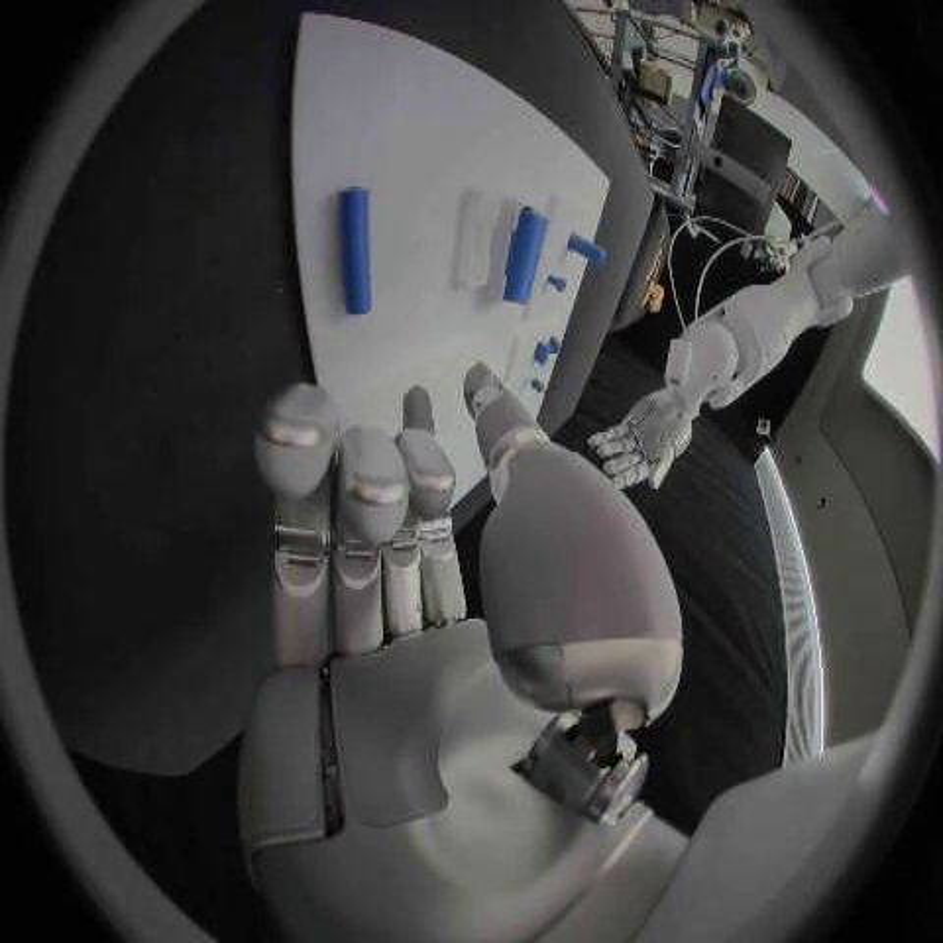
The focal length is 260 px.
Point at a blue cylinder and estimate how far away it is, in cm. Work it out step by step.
Location: (531, 226)
Edges: (513, 302), (534, 212)
Size in pixels = √((534 - 513)² + (302 - 212)²) = 92 px
Real size ≈ 5.8 cm
Distance from the camera = focal length · real size / size in pixels = 260 · 5.8 / 92 = 16.4 cm
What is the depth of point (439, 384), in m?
0.22
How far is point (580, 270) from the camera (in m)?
0.31
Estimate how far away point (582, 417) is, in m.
1.37
